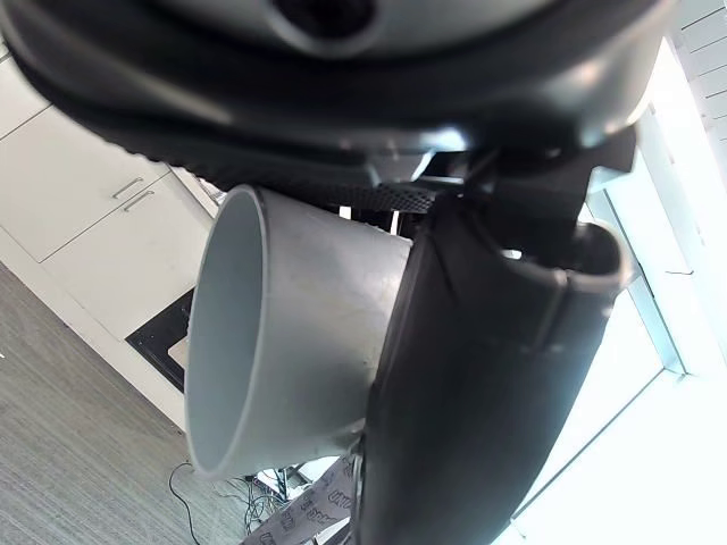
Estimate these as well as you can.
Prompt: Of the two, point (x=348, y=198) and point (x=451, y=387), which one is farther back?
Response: Point (x=348, y=198) is further.

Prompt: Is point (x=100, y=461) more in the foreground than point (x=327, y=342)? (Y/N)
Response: N

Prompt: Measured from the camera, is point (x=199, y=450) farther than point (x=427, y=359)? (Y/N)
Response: Y

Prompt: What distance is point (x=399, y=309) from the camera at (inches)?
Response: That's 2.7 inches.

